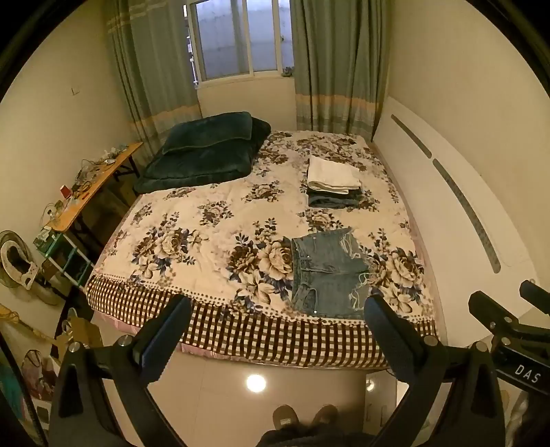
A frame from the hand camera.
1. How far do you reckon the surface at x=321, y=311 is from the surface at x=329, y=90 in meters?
1.76
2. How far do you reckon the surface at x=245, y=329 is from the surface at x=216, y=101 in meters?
2.07
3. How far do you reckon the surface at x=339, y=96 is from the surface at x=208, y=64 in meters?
1.36
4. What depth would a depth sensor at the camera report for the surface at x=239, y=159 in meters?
1.29
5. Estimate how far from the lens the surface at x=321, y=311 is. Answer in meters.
0.72
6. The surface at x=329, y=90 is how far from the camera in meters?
1.51
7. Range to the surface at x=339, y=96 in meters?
1.57
